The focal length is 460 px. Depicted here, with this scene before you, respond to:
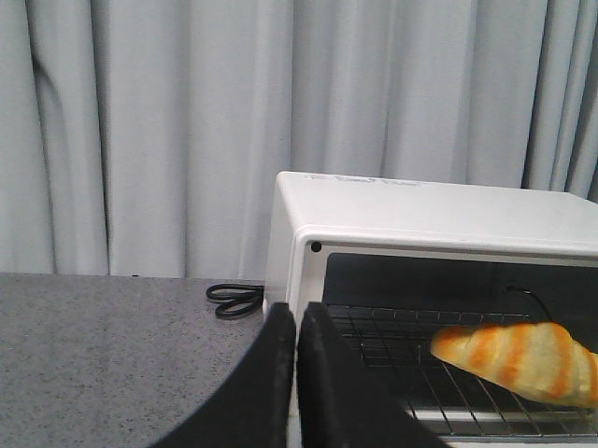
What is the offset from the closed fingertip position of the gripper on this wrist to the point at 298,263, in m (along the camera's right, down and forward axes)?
(0.000, 0.008, 0.209)

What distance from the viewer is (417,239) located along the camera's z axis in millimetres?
330

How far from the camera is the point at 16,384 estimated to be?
0.445 m

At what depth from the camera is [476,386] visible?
1.429 feet

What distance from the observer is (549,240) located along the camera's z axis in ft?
1.170

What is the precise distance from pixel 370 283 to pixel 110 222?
38.4 cm

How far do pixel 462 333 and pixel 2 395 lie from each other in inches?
16.53

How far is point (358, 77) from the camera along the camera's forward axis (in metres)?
0.654

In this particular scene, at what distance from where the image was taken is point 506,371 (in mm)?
360

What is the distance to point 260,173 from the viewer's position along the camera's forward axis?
656 millimetres

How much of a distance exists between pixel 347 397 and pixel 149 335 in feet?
1.699

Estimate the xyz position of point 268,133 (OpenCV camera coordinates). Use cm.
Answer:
(-4.3, -10.0, 64.3)

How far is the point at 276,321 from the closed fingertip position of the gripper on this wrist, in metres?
0.020

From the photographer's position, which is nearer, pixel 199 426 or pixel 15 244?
pixel 199 426

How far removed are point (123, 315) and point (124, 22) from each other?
368 mm

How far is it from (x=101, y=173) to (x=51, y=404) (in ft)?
1.039

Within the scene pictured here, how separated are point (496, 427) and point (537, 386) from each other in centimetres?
5.8

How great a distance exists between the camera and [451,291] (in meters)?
0.523

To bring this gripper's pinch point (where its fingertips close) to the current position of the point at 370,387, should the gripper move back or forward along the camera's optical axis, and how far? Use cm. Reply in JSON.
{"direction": "back", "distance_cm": 4.1}

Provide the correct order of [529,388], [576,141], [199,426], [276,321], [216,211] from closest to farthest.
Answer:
[199,426] → [276,321] → [529,388] → [216,211] → [576,141]

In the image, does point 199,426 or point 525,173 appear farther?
point 525,173

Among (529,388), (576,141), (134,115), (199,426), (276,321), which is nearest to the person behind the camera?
(199,426)

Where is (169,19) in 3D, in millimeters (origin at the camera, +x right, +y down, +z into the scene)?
(-168, -241, 600)

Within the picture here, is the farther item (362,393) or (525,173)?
(525,173)

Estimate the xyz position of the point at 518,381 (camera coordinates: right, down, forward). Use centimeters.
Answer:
(16.7, 13.5, 35.5)

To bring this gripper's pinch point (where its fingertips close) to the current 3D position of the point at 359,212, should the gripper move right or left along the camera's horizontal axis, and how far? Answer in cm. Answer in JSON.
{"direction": "right", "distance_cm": 5.0}

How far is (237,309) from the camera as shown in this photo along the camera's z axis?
615 mm
